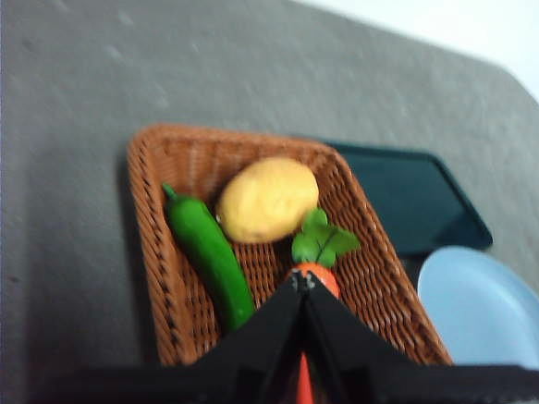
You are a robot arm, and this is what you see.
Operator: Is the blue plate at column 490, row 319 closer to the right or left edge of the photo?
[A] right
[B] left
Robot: A
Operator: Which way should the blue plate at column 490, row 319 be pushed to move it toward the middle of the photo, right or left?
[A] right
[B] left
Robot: B
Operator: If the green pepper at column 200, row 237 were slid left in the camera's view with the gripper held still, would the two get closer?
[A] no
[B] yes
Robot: A
